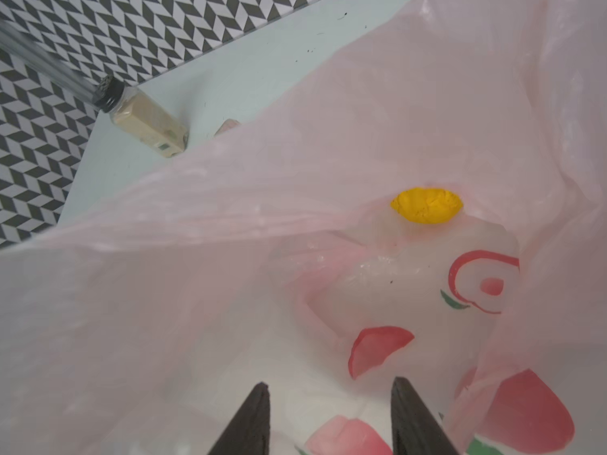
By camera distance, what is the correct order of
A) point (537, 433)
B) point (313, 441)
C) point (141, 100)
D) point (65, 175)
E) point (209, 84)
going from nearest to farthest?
point (537, 433) → point (313, 441) → point (141, 100) → point (209, 84) → point (65, 175)

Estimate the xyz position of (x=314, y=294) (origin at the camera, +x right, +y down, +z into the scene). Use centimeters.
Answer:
(1.1, 5.7, 23.7)

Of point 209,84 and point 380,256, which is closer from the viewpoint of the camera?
point 380,256

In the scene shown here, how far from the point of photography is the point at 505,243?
18.4 cm

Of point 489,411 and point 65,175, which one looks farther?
point 65,175

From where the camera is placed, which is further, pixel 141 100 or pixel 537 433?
pixel 141 100

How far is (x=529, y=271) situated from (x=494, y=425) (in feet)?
0.312

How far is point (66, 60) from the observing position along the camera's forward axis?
56.5 cm

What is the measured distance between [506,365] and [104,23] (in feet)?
2.263

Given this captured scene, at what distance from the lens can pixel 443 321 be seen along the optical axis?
0.186 metres

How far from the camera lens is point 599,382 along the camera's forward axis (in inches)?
5.49

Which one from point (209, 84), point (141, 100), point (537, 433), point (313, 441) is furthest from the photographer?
point (209, 84)

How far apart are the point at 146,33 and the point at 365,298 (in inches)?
21.76

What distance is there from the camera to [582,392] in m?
0.141

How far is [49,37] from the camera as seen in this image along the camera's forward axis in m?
0.529

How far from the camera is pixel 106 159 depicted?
0.544 metres

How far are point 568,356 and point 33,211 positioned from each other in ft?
2.802

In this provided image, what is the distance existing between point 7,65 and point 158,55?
13.16 inches

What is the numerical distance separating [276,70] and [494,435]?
41.4 centimetres

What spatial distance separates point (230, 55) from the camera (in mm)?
445

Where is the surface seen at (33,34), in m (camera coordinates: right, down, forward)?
(-0.480, -0.320, 0.530)

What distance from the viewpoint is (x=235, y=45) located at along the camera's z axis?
1.463 feet

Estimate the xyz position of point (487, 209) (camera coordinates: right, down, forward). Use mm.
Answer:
(138, -12, 196)
